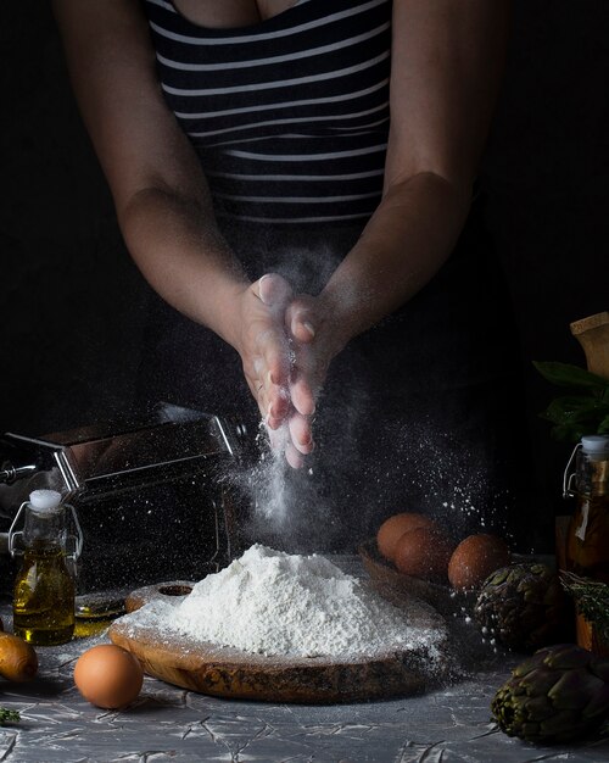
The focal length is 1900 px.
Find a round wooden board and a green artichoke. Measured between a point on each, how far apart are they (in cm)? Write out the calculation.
Round wooden board: pixel (267, 669), depth ≈ 144.8 cm
Green artichoke: pixel (524, 606), depth ≈ 154.8 cm
Difference across the image ≈ 21.1 cm
Depth difference = 154.8 - 144.8 = 10.0 cm
Distance = sqrt(difference across the image^2 + depth difference^2) = sqrt(21.1^2 + 10.0^2) = 23.3 cm
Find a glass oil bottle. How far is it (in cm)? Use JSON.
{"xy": [44, 571], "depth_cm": 159.8}
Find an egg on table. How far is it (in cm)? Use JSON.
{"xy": [109, 675], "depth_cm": 141.6}
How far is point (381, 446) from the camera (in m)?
2.048
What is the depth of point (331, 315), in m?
1.811
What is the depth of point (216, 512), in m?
1.758
